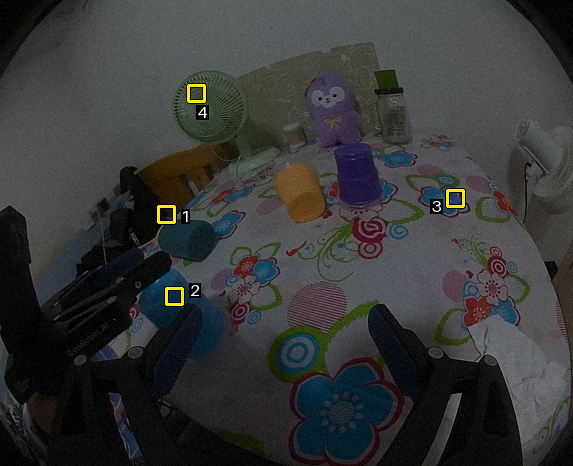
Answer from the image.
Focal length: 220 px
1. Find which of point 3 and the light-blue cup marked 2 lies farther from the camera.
Point 3.
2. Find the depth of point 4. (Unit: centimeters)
43.2 cm.
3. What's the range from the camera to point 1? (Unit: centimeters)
107.4 cm.
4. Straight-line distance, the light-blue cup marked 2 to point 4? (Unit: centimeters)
52.3 cm.
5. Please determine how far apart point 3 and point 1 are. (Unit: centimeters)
122.4 cm.
